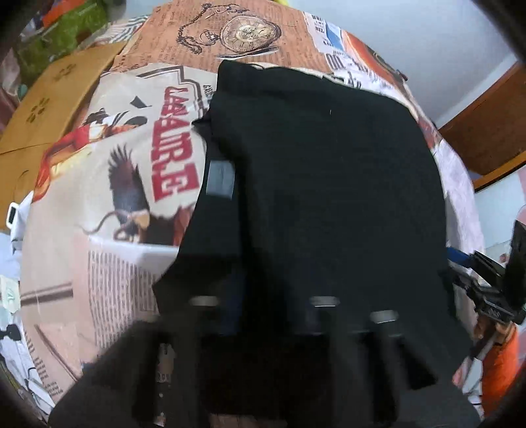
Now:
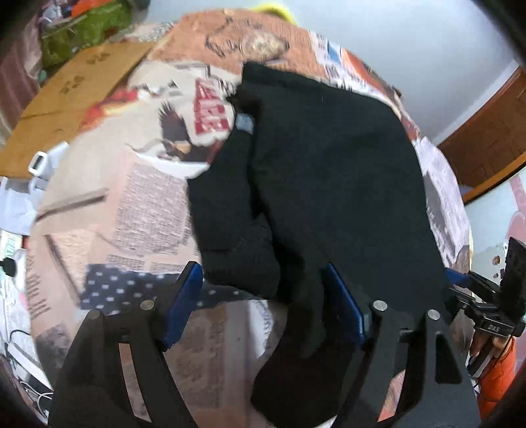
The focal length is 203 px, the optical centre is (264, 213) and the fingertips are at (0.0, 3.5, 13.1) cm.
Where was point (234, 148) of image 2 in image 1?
[210, 228]
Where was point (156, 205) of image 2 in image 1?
[126, 303]
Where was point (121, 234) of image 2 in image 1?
[100, 335]
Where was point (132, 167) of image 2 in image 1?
[88, 256]
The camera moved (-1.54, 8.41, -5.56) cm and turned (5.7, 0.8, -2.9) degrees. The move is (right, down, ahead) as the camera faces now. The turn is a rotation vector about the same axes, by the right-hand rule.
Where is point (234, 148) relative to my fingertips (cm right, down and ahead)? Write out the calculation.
In image 1: (210, 228)
Lens distortion: small
With the camera's turn undone = (210, 228) rotated by (-5.7, -0.8, 2.9) degrees = (205, 246)
Disparity in y = 246 - 148 = 98 px
Pixels from centre = 246 - 213 = 33 px
Depth = (focal length · move down - pixels from centre · move ahead) / disparity = (203 · 8.41 - 33 · (-5.56)) / 98 = (1707.23 - (-183.48)) / 98 = 1890.71 / 98 = 19.3 cm
Right of the camera ≈ -3.0 cm
Down from the camera ≈ -6.5 cm
Offset = (right, down, depth) - fingertips = (-3.0, -6.5, 19.3) - (0.0, 3.5, 13.1) = (-3.0, -10.0, 6.2) cm
Between the fingers? no
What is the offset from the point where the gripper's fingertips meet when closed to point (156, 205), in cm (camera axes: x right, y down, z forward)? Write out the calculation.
In image 1: (126, 303)
Lens distortion: too large to triangulate
Estimated depth ≈ 16.5 cm
Right of the camera ≈ -9.8 cm
Down from the camera ≈ -0.8 cm
Offset = (right, down, depth) - fingertips = (-9.8, -0.8, 16.5) - (0.0, 3.5, 13.1) = (-9.8, -4.3, 3.4) cm
Between the fingers? no
